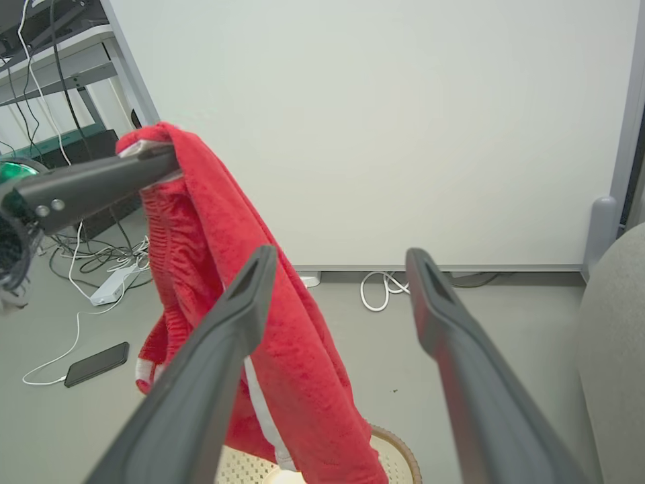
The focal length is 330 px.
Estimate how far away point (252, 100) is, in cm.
69.3
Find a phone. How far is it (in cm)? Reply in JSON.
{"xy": [102, 361], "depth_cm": 85.4}
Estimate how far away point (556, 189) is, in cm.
62.5
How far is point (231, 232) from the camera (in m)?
0.15
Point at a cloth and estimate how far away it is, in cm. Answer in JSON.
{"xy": [299, 425], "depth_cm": 15.2}
